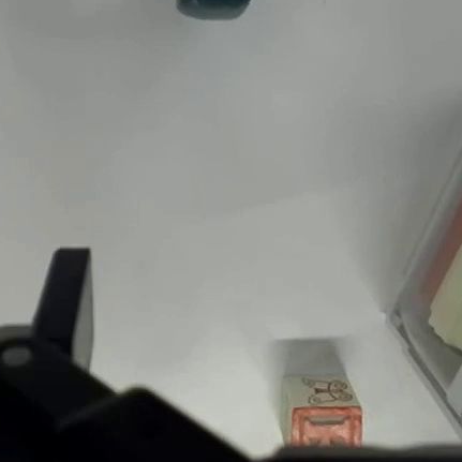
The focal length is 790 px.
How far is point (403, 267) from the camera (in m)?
0.351
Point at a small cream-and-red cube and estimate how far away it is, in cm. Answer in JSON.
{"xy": [322, 418], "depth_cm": 33.0}
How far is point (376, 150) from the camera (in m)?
0.339
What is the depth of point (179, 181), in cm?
34.4
